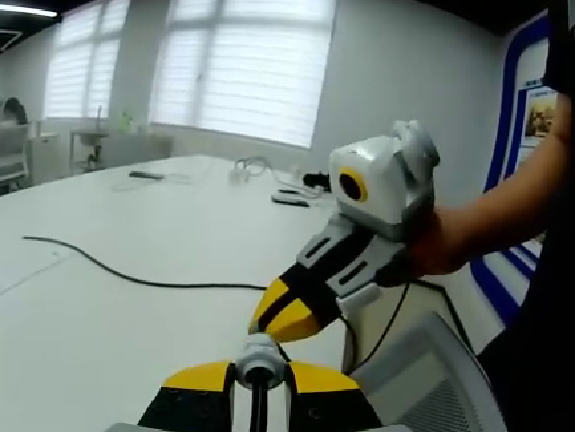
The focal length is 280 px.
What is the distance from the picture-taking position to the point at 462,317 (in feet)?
6.155

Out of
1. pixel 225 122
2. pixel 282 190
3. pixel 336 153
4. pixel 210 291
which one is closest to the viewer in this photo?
pixel 336 153

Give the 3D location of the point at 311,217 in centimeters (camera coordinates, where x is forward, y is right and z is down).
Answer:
(111.6, 9.5, 0.5)

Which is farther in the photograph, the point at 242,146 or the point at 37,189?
the point at 242,146

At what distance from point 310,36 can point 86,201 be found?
7.666ft

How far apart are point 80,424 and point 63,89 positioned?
481.8 centimetres

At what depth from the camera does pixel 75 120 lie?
3.034 meters

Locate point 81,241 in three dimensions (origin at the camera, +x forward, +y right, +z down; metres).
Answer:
(0.541, -0.491, 0.053)

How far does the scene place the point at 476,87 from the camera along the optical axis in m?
1.866

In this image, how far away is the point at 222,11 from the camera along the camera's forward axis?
231.3 centimetres

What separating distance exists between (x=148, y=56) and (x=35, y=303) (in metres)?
3.273

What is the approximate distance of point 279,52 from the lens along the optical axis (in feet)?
7.616

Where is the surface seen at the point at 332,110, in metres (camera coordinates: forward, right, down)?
(2.310, 0.405, -0.912)

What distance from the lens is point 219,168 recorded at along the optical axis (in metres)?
1.731

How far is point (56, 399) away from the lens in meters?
0.190

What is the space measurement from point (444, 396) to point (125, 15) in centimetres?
428.4

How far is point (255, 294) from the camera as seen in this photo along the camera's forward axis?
53.2 centimetres

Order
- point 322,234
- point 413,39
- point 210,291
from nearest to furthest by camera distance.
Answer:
point 322,234
point 210,291
point 413,39

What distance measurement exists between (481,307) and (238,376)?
2.243 metres

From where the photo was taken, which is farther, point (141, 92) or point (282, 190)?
point (141, 92)

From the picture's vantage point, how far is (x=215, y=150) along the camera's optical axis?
267.7cm

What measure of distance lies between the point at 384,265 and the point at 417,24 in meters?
2.685

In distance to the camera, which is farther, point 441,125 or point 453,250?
point 441,125
